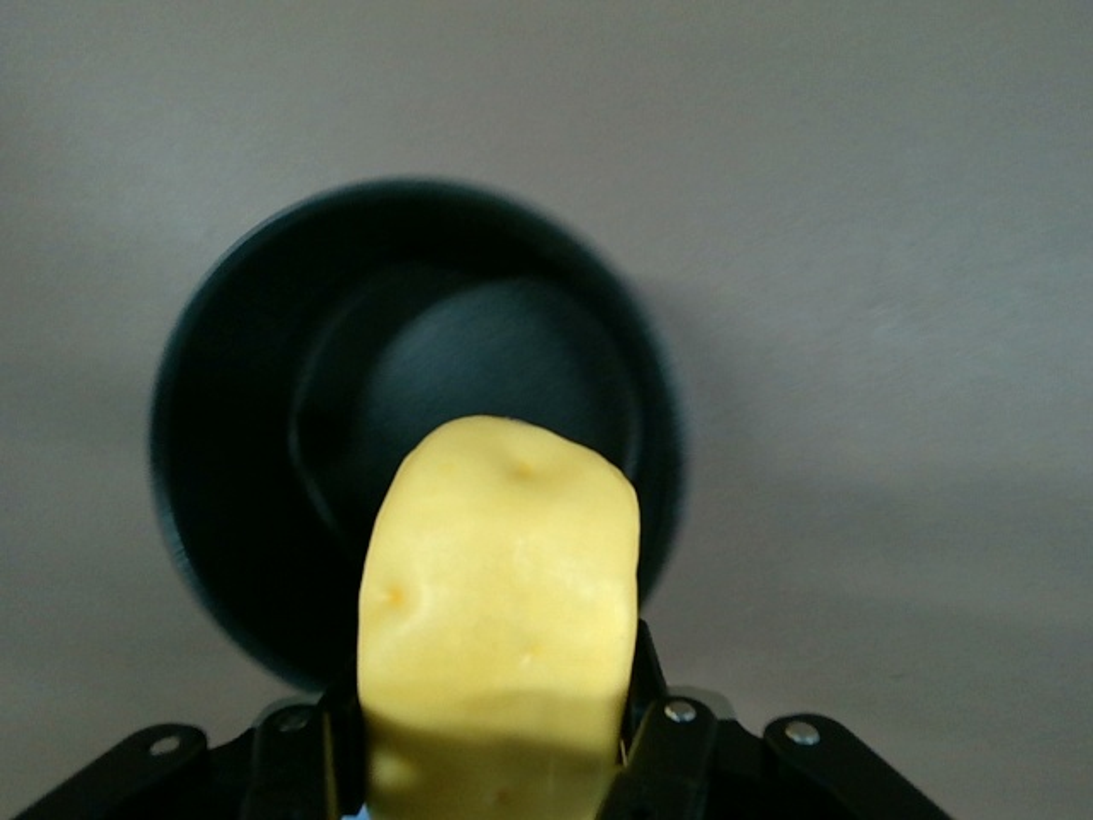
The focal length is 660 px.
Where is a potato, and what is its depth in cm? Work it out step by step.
Position in the image: (499, 588)
Opposite edges: (360, 616), (635, 623)
Apparent span = sqrt((635 - 360)^2 + (623 - 616)^2) = 275 px
Real span ≈ 5.1 cm
Depth = focal length * real span / apparent span = 660 * 5.1 / 275 = 12.2 cm
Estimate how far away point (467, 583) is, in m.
0.12
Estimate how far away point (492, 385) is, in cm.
28.6
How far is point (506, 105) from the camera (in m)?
0.28
